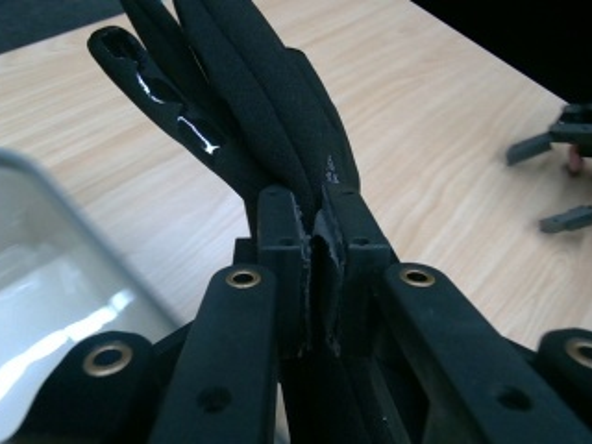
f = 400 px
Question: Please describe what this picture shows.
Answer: A black robotic gripper is holding a dark glove with glossy patches on one finger above a light wood-grain surface, with a pale, translucent-looking object at the left and part of another dark gripper-like device at the right.

Question: How much further from the camera does the surface at <498, 165> appear to be than the surface at <150, 87> (cm)? Roughly is fine.
Answer: 31 centimeters

Question: What's the z-distance of the glove at <274, 139> from the camera (cm)? Roughly is fine.
Answer: 11 centimeters

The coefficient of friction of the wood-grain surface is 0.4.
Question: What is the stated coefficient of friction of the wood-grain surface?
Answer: It is 0.4.

Question: Estimate the extra distance from the camera to the surface at <378, 160> compared with the surface at <24, 322>. Report lengths in cm. Roughly is fine.
Answer: 14 centimeters

Question: Please tell me the depth of the surface at <36, 332> as seen from the camera. Report lengths in cm. Roughly is fine.
Answer: 24 centimeters

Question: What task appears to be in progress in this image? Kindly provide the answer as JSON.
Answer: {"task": "handling a glove", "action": "gripping the glove between two jaws", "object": "dark glove"}

